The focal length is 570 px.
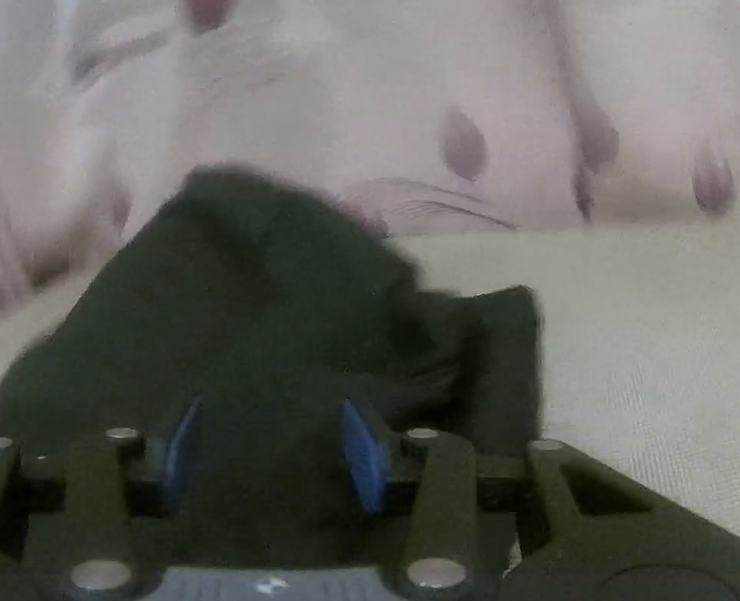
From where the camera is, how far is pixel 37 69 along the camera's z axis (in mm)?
678

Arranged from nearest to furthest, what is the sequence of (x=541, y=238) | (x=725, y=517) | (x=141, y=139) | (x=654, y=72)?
(x=725, y=517) → (x=654, y=72) → (x=541, y=238) → (x=141, y=139)

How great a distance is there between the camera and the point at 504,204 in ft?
2.050

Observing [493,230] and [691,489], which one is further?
[493,230]

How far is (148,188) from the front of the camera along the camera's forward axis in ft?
2.483

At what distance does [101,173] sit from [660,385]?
76.9 cm

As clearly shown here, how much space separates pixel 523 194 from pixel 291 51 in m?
0.304

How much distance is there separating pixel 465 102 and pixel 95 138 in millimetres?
529

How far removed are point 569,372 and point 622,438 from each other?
76 mm

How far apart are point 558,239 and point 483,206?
98mm

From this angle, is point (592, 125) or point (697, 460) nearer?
point (697, 460)

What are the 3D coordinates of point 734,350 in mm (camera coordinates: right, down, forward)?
(283, 40, 367)

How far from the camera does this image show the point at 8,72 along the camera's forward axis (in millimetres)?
668

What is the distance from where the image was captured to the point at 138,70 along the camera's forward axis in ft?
2.205

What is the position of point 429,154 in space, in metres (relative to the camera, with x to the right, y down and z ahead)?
(0.070, -0.164, 0.623)

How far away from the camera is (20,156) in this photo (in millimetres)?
729

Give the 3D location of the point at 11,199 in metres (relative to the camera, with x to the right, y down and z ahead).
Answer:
(-0.566, -0.160, 0.758)

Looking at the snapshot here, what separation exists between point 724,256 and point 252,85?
1.797 feet

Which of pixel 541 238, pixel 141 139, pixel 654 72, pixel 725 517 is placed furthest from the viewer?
pixel 141 139

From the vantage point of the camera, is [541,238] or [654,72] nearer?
[654,72]

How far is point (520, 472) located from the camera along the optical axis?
0.086 m

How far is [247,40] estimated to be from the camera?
0.572 metres

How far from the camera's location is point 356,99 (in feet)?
1.994
